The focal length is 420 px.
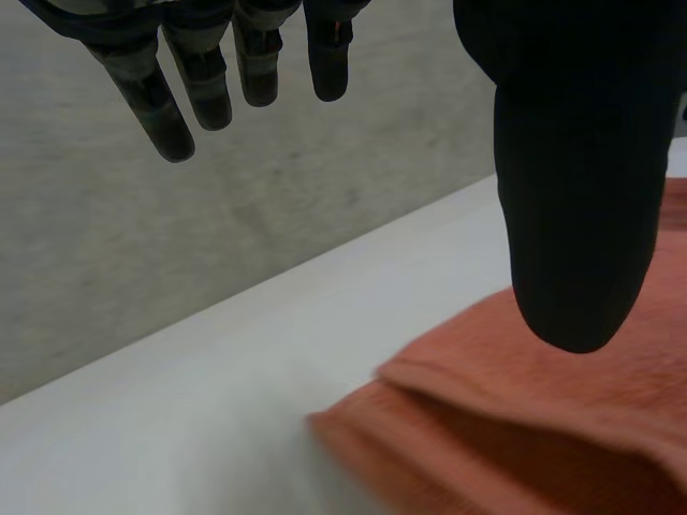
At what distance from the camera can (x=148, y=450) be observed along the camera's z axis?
1.100 ft

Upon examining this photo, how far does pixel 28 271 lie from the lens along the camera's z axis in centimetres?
52.8

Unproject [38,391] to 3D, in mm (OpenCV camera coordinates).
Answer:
(-390, 166, 531)

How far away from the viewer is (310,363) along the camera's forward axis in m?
0.387

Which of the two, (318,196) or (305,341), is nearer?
(305,341)

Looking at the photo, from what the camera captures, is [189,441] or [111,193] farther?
[111,193]

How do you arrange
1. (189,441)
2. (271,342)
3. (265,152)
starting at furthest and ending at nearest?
(265,152)
(271,342)
(189,441)

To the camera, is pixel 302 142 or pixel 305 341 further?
pixel 302 142

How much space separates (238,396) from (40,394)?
1.068ft

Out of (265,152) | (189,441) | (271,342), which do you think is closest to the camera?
(189,441)

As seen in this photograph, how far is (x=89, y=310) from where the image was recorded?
1.848 feet

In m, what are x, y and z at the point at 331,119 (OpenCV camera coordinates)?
(-0.022, -0.236, 0.700)

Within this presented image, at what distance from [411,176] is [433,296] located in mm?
400

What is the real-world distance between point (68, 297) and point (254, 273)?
0.252 m

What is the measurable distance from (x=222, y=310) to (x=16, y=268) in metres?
0.257

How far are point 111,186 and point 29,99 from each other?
0.432ft

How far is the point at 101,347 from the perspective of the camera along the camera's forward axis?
0.574m

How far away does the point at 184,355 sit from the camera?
49.1 cm

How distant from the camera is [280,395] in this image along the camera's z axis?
35.3cm

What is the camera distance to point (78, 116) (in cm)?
53.6

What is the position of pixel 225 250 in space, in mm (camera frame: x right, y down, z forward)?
(-180, -16, 641)

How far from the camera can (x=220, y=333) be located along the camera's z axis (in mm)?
521

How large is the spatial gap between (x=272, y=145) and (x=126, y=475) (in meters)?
0.489
